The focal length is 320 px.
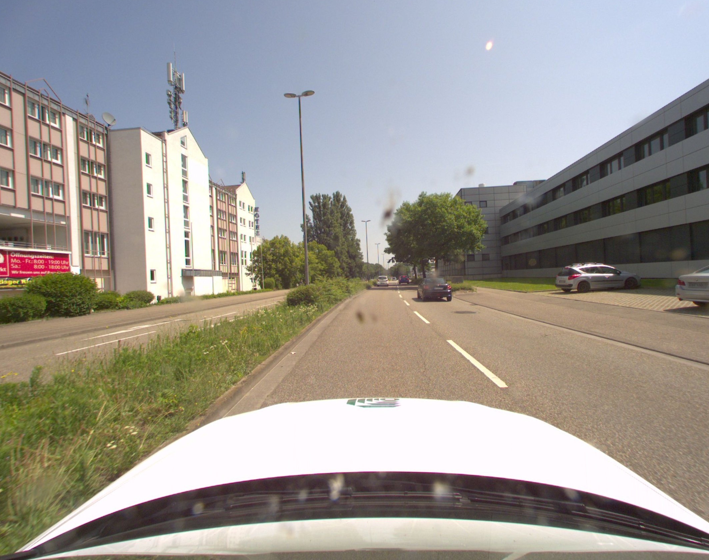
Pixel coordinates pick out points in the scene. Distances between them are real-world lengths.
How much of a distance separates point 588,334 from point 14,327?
22.0 m

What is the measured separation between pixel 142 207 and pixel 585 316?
3548 centimetres

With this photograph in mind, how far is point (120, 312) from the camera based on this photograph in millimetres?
20393

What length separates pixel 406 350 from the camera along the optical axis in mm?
6713

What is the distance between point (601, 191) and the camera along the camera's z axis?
26.4 meters

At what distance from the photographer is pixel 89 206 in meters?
29.5

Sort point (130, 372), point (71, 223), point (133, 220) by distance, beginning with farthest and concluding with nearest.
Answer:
point (133, 220)
point (71, 223)
point (130, 372)

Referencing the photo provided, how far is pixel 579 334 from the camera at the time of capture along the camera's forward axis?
7.64 meters

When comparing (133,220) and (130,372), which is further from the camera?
(133,220)

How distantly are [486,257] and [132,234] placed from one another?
50006 millimetres

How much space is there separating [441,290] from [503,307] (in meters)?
3.79

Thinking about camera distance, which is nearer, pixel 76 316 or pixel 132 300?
pixel 76 316

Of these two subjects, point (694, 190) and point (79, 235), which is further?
point (79, 235)

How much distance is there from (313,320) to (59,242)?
29345 mm

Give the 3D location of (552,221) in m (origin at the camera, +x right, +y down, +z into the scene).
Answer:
(22.37, -6.47, 35.22)

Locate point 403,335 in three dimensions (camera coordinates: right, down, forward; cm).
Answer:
(128, 141, 836)

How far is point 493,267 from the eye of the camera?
5269cm

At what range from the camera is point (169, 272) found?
113ft

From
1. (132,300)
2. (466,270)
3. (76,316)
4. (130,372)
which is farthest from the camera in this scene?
(466,270)

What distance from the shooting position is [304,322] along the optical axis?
922 cm

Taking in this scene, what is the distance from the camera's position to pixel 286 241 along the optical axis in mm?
52691

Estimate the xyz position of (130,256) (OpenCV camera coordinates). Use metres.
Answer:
(-21.03, -2.20, 31.40)

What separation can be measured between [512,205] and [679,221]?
28265 millimetres
